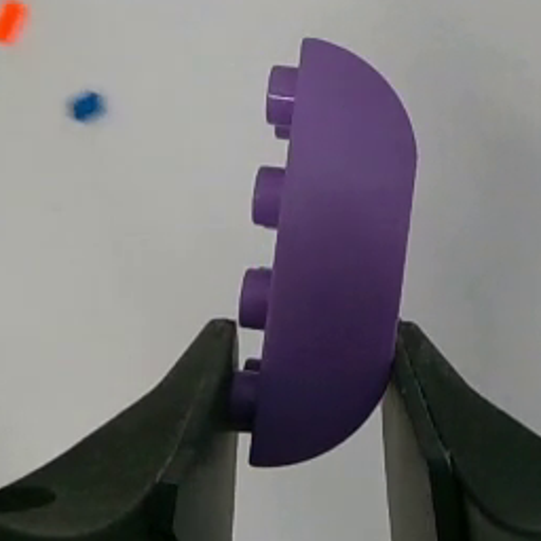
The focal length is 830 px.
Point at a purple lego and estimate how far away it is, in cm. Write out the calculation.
Position in the image: (326, 303)
Edges: (301, 462), (348, 52)
Size in pixels = sqrt((348 - 301)**2 + (462 - 52)**2) = 413 px
Physical size ~ 6.2 cm
Distance = focal length * physical size / size in pixels = 830 * 6.2 / 413 = 12.5 cm
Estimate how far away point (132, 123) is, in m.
0.425
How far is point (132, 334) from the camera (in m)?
0.415
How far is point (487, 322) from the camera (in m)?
0.336
